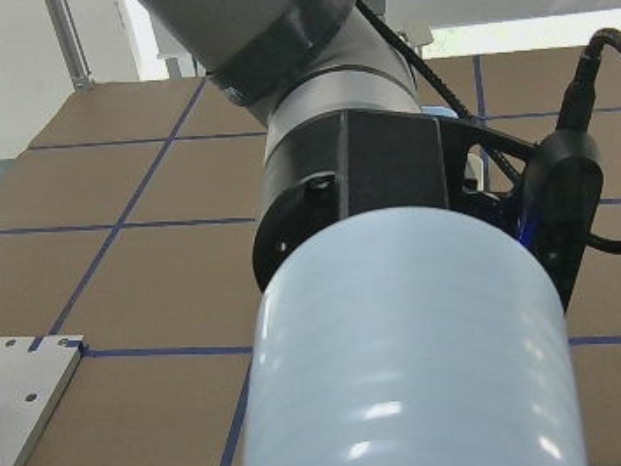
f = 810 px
**Question:** Compute the norm of the vector from the cup @ (400,411) to the surface at (325,105).
**Answer:** ~20.0 cm

**Question:** how far away is the cup @ (400,411) from the camera in this shot
**Answer:** ~13.2 cm

**Question:** What depth does the camera see the surface at (494,419) at?
**Answer:** ~13.2 cm

**Question:** The surface at (211,180) further away than the surface at (2,418)?
**Answer:** yes

**Question:** In this picture, how far from the camera is the surface at (161,246)?
**Answer:** ~101.8 cm

**Question:** Could you estimate how much farther the surface at (30,290) is from the camera than the surface at (325,105)?
**Answer:** ~67.1 cm

